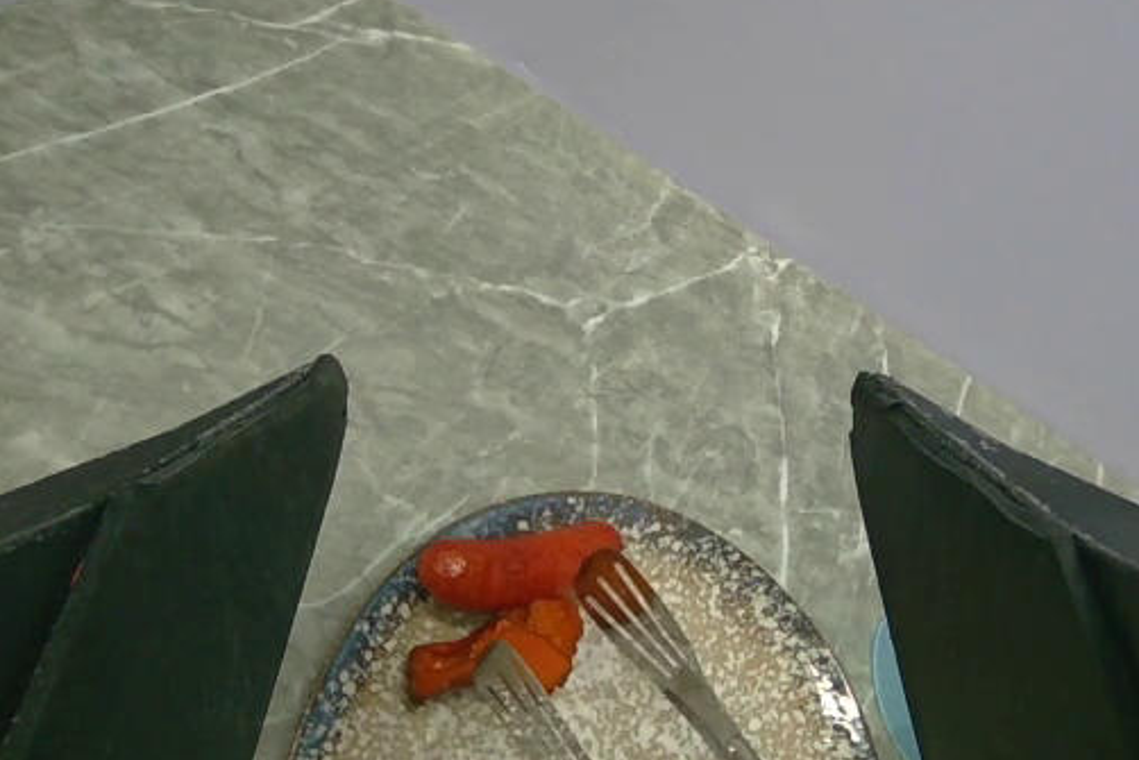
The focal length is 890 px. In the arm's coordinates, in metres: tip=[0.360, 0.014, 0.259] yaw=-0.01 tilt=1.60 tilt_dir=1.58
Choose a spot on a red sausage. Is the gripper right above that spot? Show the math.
Red sausage: pixel (484, 572)
Where the gripper would land: (233, 728)
Offset right in the picture ≈ 0.068 m
Offset up in the picture ≈ 0.059 m
Picture right, in the arm's axes = (cos(yaw), sin(yaw)) = (cos(-0.01), sin(-0.01)) = (1.000, -0.010)
Picture up, in the arm's axes = (-sin(yaw), cos(yaw)) = (0.010, 1.000)
Move = offset right × picture right + offset up × picture up = 0.068 × (1.000, -0.010) + 0.059 × (0.010, 1.000) = (0.069, 0.058) m
New position = tip + move = (0.360, 0.014) + (0.069, 0.058) = (0.429, 0.072) m
Length of the move = √(0.069² + 0.058²) = 0.090 m
Lined up (within 0.02 m)? 0.090 ≥ 0.02, so no
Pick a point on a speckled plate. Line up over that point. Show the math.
Speckled plate: pixel (373, 758)
Where the gripper would land: (233, 728)
Offset right in the picture ≈ 0.048 m
Offset up in the picture ≈ -0.005 m
Picture right, in the arm's axes = (cos(yaw), sin(yaw)) = (cos(-0.01), sin(-0.01)) = (1.000, -0.010)
Picture up, in the arm's axes = (-sin(yaw), cos(yaw)) = (0.010, 1.000)
Move = offset right × picture right + offset up × picture up = 0.048 × (1.000, -0.010) + (-0.005) × (0.010, 1.000) = (0.048, -0.005) m
New position = tip + move = (0.360, 0.014) + (0.048, -0.005) = (0.408, 0.009) m
Length of the move = √(0.048² + (-0.005)²) = 0.048 m
Lined up to begin with (within 0.02 m)? 0.048 ≥ 0.02, so no
